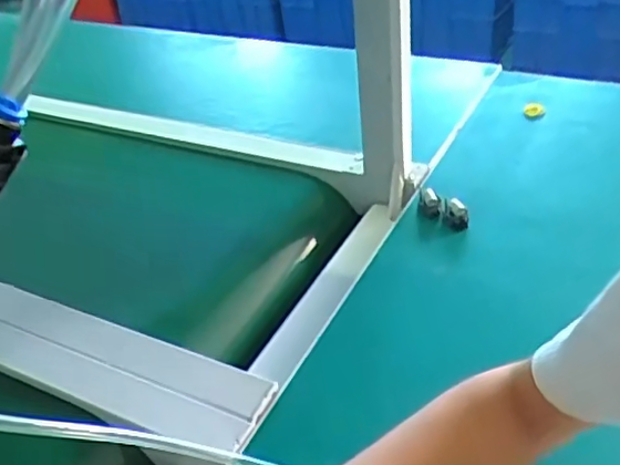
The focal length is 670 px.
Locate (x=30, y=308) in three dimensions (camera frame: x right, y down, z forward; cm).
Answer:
(-26.6, 7.2, 64.5)

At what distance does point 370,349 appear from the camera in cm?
61.7

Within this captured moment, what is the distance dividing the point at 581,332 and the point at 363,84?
0.422 m

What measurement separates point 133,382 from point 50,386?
7.4 cm

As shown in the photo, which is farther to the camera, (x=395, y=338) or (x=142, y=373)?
(x=395, y=338)

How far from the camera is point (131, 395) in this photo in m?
0.547

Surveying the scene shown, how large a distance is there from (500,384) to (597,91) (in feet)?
1.938

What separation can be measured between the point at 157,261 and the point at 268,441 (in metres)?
0.440

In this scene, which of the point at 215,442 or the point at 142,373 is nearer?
the point at 215,442

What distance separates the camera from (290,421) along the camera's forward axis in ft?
1.776

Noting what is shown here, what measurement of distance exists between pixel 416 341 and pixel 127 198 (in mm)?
445

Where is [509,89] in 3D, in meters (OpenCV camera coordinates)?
(0.265, -0.190, 0.890)

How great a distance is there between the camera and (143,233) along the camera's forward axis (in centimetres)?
90.0

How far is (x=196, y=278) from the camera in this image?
902mm

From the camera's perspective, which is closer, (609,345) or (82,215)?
(609,345)

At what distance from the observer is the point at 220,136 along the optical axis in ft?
2.821

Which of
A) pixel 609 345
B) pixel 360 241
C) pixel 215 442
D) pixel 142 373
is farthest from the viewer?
pixel 360 241

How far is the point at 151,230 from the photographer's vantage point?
2.940ft

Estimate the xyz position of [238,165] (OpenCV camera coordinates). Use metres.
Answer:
(-0.089, -0.083, 0.840)

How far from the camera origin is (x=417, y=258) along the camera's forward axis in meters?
0.648

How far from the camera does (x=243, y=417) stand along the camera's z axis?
1.703 feet

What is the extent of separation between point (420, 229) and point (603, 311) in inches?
13.40

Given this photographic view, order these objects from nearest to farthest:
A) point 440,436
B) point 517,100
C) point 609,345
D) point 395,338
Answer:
1. point 609,345
2. point 440,436
3. point 395,338
4. point 517,100
